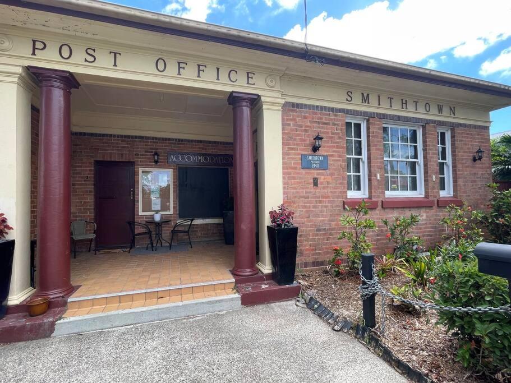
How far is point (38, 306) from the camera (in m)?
2.846
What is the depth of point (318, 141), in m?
4.320
